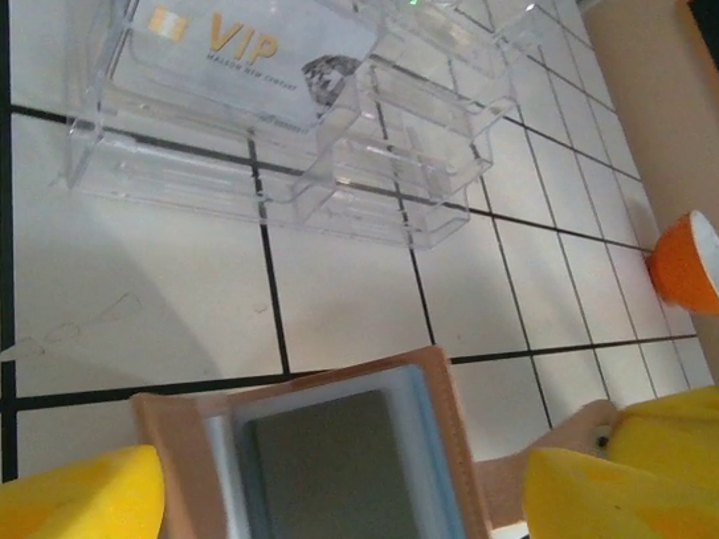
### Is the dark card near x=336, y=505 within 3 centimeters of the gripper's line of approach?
No

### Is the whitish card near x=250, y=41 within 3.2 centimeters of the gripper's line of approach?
No

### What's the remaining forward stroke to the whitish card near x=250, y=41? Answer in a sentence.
Depth-wise, along the approach, the whitish card near x=250, y=41 lies in front of the fingers by 13.3 centimeters.

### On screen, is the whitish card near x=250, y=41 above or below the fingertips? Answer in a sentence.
In the photo, the whitish card near x=250, y=41 is above the fingertips.

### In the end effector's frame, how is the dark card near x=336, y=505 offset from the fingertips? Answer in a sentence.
The fingertips will meet the dark card near x=336, y=505 after a gripper-frame move of 0.1 centimeters left, 6.5 centimeters down and 4.9 centimeters forward.

